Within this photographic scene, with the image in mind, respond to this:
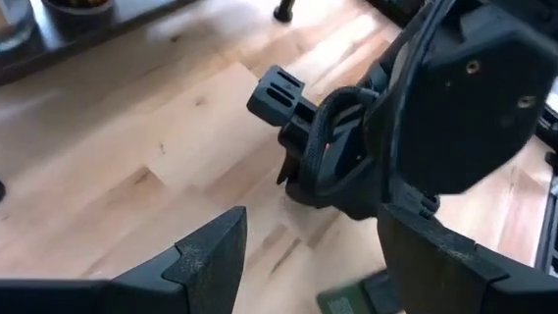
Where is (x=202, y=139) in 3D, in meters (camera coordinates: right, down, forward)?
(-0.081, -0.018, 0.335)

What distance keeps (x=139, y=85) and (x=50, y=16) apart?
13.0cm

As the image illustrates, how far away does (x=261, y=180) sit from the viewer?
0.334 m

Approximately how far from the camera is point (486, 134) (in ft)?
0.422

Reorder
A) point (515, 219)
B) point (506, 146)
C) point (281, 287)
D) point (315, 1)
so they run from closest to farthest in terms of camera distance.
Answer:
1. point (506, 146)
2. point (281, 287)
3. point (515, 219)
4. point (315, 1)

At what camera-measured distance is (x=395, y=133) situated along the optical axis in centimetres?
14.1

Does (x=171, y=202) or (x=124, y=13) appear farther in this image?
(x=171, y=202)

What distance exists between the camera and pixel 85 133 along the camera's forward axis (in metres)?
0.299

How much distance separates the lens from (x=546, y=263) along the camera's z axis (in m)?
0.405

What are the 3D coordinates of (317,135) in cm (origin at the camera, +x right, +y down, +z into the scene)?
(2.8, -1.5, 23.5)

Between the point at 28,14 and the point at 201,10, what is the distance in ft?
0.893

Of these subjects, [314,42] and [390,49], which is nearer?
[390,49]

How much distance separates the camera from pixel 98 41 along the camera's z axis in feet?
0.750

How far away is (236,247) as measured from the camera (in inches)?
3.60

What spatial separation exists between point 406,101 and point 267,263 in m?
0.210

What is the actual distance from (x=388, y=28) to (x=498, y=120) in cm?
51.0

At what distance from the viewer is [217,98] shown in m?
0.369

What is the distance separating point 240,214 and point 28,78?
0.328 m

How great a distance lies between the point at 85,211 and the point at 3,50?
0.434 feet

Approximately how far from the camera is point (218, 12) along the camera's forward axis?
1.468ft

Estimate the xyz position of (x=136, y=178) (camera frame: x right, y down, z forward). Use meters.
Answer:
(-0.132, 0.020, 0.293)

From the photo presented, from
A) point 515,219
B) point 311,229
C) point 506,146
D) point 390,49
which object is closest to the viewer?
point 506,146

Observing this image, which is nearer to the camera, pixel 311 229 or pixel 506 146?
pixel 506 146
